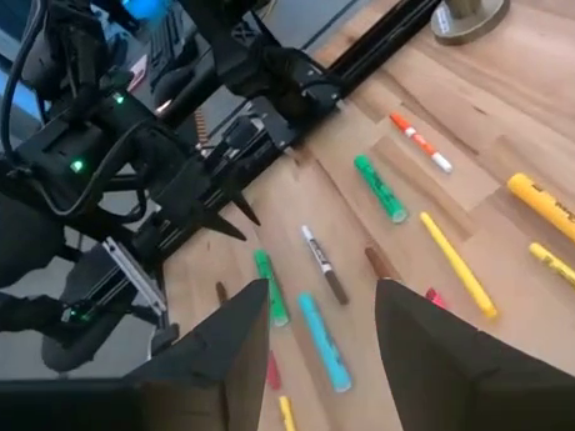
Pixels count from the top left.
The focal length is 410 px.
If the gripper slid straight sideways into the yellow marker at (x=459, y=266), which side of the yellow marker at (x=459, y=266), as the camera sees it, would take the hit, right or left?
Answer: left
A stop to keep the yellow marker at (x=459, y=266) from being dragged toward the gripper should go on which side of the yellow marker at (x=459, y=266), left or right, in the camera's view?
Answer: left
